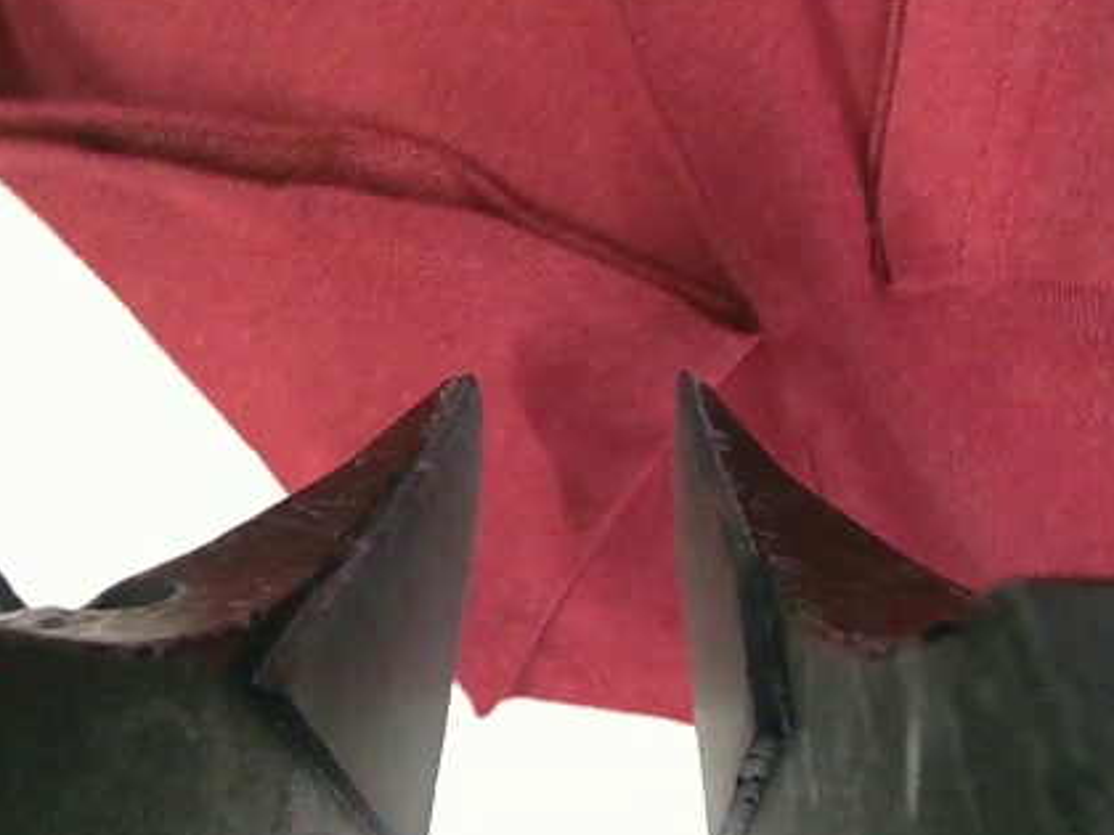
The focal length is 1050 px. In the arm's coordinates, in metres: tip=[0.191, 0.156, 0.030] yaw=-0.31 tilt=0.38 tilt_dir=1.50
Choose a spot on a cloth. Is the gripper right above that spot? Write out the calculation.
Cloth: pixel (897, 41)
Where the gripper would land: (589, 330)
Gap right in the image ~ 0.042 m
Gap up in the image ~ 0.049 m
Image right, in the arm's axes = (cos(yaw), sin(yaw)) = (cos(-0.31), sin(-0.31)) = (0.952, -0.305)
Image up, in the arm's axes = (-sin(yaw), cos(yaw)) = (0.305, 0.952)
Move = gap right * image right + gap up * image up = 0.042 * (0.952, -0.305) + 0.049 * (0.305, 0.952) = (0.055, 0.034) m
Goal = tip + move = (0.191, 0.156) + (0.055, 0.034) = (0.246, 0.190) m
Distance to move = sqrt(0.055**2 + 0.034**2) = 0.065 m
Lined up (within 0.02 m)? 0.065 >= 0.02, so no
